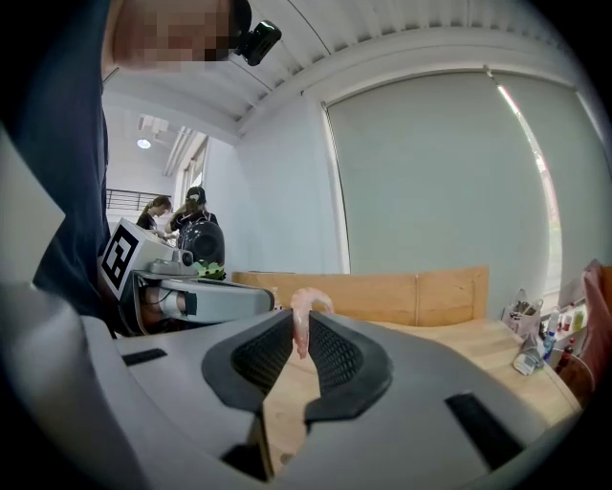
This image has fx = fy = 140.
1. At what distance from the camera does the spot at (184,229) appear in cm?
It's roughly 89.9 centimeters from the lens.
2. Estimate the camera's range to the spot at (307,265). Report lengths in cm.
It's about 106.2 centimeters away.
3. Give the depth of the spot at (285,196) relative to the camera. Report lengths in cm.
Roughly 119.0 centimeters.
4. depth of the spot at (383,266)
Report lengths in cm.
About 96.7 centimeters.
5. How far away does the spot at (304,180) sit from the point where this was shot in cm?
The spot at (304,180) sits about 108.6 centimeters away.
